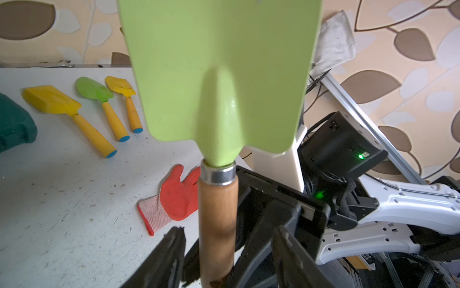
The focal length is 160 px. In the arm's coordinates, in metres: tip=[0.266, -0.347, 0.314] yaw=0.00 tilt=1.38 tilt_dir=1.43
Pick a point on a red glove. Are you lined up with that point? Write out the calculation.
Red glove: pixel (178, 193)
Spot straight below the gripper: (229, 234)
Offset right in the picture ≈ 0.047 m (as if seen from straight overhead; perspective puts the point's pixel left of the landing spot)
Offset up in the picture ≈ 0.192 m
Picture right, in the arm's axes = (cos(yaw), sin(yaw)) = (cos(0.00), sin(0.00)) = (1.000, 0.000)
Picture up, in the arm's axes = (-sin(yaw), cos(yaw)) = (0.000, 1.000)
Move = offset right × picture right + offset up × picture up = 0.047 × (1.000, 0.000) + 0.192 × (0.000, 1.000) = (0.047, 0.192) m
New position = tip + move = (0.266, -0.347) + (0.047, 0.192) = (0.313, -0.155) m
Length of the move = √(0.047² + 0.192²) = 0.198 m
Lined up (within 0.02 m)? 0.198 ≥ 0.02, so no
